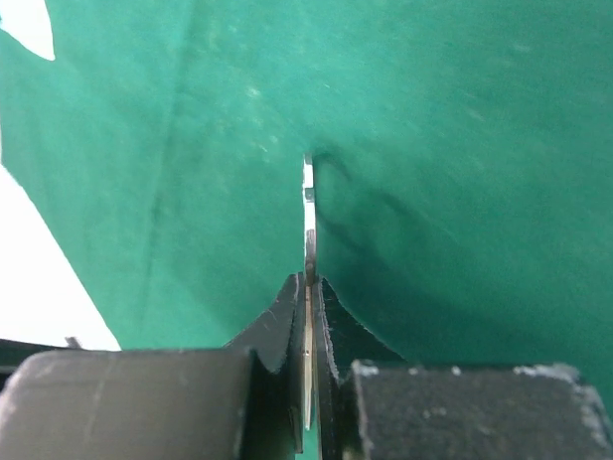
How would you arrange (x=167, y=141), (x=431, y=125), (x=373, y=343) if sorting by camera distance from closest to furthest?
(x=373, y=343) → (x=431, y=125) → (x=167, y=141)

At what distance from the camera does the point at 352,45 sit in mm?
115

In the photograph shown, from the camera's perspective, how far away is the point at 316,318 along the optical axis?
102mm

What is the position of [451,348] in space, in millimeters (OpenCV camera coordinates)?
(45, 37, 120)

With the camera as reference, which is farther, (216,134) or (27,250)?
(27,250)

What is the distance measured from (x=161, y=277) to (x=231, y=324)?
0.07 metres

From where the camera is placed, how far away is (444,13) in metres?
0.10

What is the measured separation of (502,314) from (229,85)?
12.7cm

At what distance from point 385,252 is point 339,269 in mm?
23

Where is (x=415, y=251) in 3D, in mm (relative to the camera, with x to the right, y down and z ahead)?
(34, 7, 119)

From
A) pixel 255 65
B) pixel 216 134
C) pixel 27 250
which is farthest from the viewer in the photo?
pixel 27 250

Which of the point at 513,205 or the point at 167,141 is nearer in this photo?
the point at 513,205

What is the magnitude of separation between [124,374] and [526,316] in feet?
0.33

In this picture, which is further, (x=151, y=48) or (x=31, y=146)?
(x=31, y=146)

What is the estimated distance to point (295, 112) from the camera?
0.14 m

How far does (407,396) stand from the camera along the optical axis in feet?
0.10

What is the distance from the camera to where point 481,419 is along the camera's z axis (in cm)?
3.0

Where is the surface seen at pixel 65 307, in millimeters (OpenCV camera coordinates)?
(-301, 97, 485)

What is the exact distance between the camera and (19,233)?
551 mm

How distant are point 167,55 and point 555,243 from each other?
6.77 inches

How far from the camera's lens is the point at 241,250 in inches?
7.21

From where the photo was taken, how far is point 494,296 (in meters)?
0.11

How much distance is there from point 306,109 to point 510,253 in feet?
0.26
